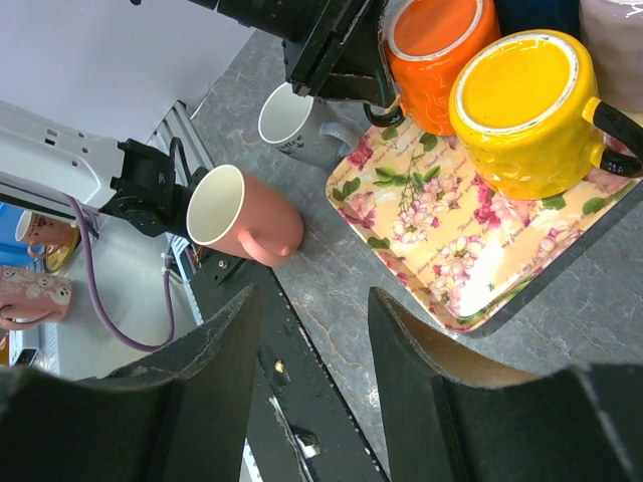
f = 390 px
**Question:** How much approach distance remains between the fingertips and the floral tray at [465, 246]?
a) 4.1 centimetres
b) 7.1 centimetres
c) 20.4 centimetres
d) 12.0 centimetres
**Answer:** d

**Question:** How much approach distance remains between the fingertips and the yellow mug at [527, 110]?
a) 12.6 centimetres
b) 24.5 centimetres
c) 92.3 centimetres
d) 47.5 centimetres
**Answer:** a

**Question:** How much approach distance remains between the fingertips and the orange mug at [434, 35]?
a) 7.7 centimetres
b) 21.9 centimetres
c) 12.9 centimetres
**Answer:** b

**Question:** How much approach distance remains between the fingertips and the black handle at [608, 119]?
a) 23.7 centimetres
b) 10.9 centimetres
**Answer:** b

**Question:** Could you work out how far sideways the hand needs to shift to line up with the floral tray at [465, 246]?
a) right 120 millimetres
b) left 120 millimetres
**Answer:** a

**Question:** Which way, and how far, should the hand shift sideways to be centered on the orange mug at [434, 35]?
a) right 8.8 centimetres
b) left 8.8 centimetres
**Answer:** a

